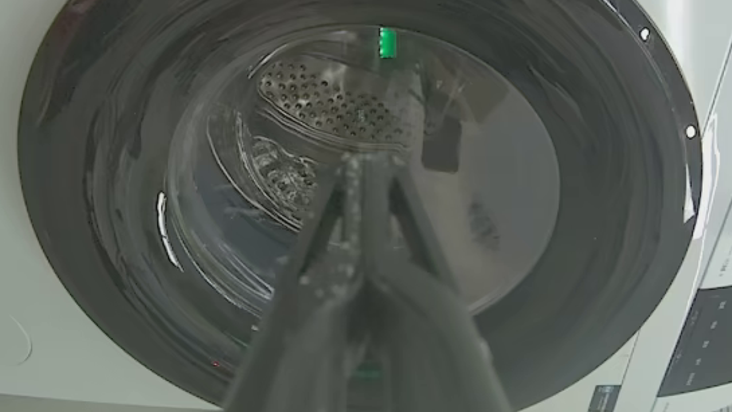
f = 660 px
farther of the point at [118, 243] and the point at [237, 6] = the point at [118, 243]
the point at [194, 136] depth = 50.8 centimetres
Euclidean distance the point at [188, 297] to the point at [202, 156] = 12.8 centimetres
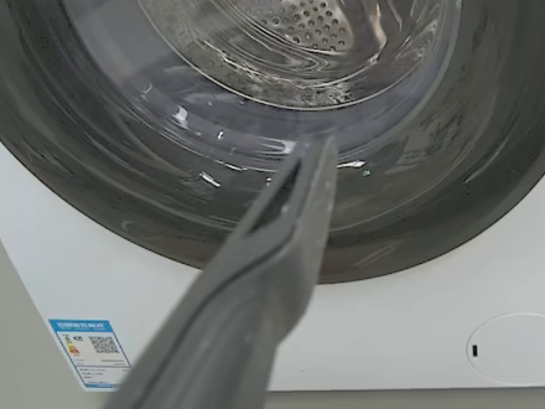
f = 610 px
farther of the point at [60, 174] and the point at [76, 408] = the point at [76, 408]
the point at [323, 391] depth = 75.6 centimetres
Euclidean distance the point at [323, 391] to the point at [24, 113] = 44.1 centimetres
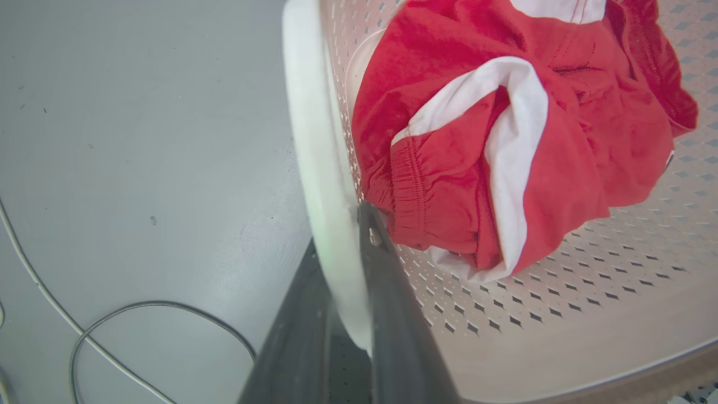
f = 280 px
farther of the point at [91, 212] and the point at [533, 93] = the point at [91, 212]
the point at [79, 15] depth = 39.0 centimetres
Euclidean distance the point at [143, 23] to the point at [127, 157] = 20.4 centimetres
